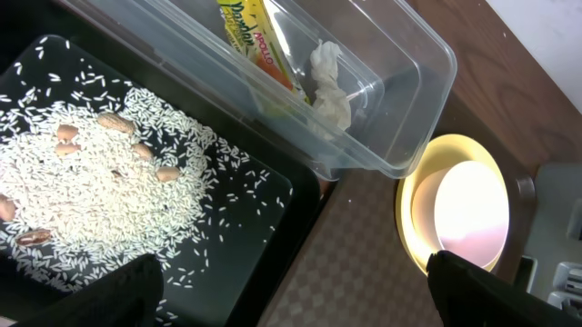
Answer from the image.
I need to move sideways to line up with the yellow plate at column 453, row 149, and the move is 20.3 centimetres to the right.
Only counting the approach direction, the yellow plate is forward of the fingertip plane by 27.2 centimetres.
